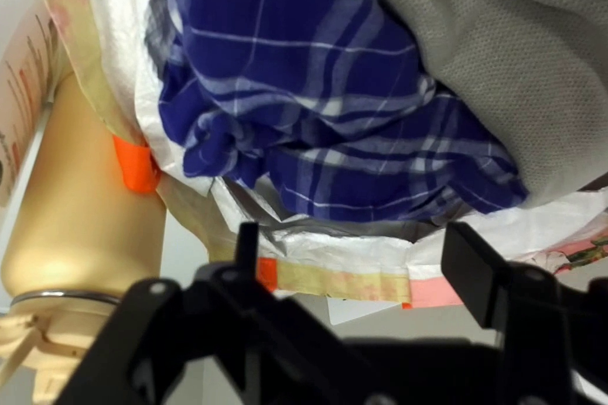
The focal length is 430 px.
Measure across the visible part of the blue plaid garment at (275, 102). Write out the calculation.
Actual span ≈ 15.4 cm
Edge pixels: (160, 102), (462, 102)
Apparent span = 462 − 160 = 302 px
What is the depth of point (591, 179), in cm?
25.9
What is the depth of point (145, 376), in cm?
8.7
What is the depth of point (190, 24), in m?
0.166
